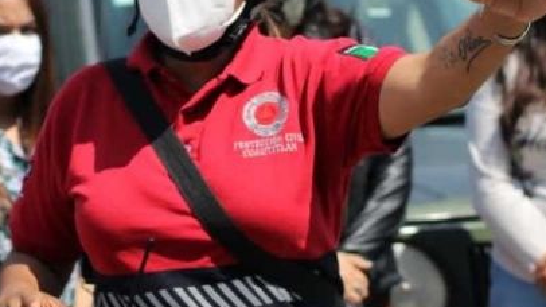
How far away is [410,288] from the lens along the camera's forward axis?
5.85 meters

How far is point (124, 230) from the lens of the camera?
367 cm

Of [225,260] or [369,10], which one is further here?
[369,10]

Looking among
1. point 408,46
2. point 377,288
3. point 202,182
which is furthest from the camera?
point 408,46

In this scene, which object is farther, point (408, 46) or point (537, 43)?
point (408, 46)

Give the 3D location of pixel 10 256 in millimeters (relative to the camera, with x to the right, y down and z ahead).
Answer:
(-490, 192, 4059)

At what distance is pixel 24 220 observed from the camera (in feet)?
13.1

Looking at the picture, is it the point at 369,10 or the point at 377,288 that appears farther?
the point at 369,10

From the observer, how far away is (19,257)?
158 inches

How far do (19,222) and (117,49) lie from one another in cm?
264

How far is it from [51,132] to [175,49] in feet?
1.07

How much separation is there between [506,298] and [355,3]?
172 centimetres

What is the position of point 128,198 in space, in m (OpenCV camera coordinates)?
(-0.24, 0.08, 3.67)

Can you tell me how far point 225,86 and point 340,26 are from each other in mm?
1890

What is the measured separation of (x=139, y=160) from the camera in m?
3.70

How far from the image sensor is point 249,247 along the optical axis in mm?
3615

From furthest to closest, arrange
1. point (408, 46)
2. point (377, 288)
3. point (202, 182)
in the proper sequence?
point (408, 46) > point (377, 288) > point (202, 182)

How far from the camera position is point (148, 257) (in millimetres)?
3661

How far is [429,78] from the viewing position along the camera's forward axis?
346 centimetres

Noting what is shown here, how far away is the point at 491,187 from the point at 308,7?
0.65m

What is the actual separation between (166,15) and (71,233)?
1.68ft

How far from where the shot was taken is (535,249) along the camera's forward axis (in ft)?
17.9

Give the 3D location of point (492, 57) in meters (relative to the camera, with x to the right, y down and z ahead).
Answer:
(0.34, -0.15, 3.39)
